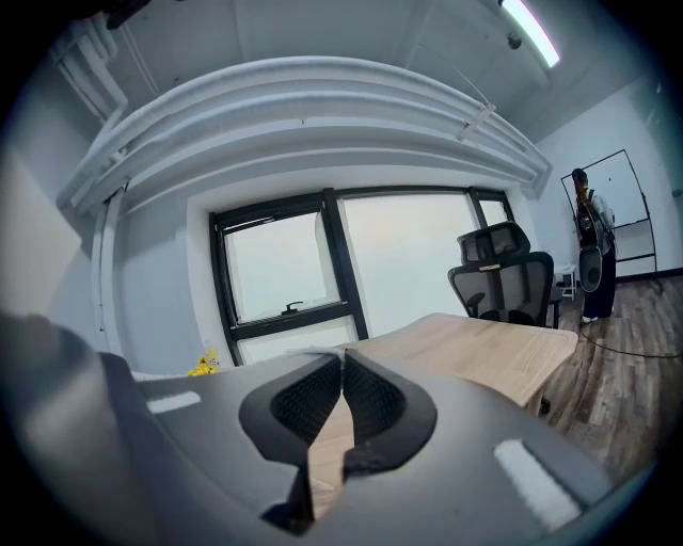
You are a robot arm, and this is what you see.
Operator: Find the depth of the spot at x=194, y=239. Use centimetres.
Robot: It's roughly 78.0 cm from the lens.
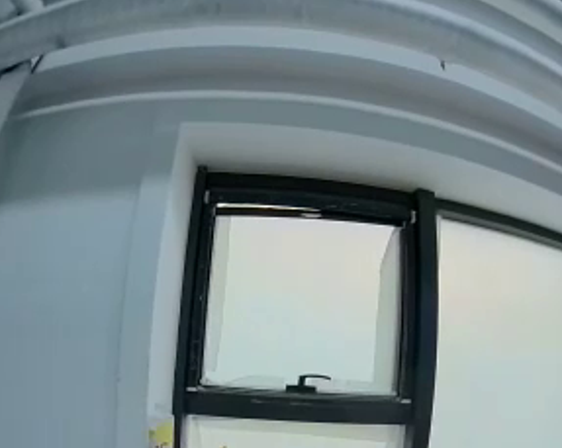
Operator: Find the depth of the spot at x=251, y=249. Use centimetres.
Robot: It's roughly 117.8 cm from the lens.
